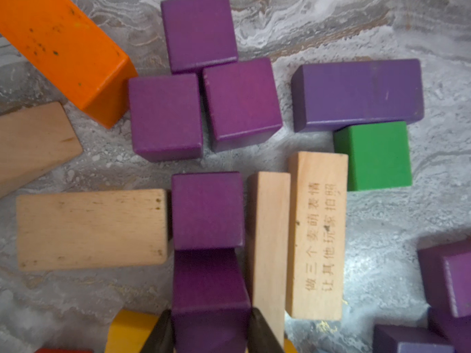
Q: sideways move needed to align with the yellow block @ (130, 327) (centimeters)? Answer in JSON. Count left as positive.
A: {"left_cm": 3.7}
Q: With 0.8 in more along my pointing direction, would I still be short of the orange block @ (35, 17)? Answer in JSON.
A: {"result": true}
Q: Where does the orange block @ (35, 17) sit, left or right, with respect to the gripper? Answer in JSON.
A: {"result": "left"}
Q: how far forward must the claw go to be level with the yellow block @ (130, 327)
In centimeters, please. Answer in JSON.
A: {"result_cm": 0.5}
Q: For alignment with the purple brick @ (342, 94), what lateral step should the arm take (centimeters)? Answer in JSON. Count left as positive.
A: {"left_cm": -6.4}
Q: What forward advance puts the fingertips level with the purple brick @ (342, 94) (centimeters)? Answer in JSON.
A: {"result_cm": 5.7}
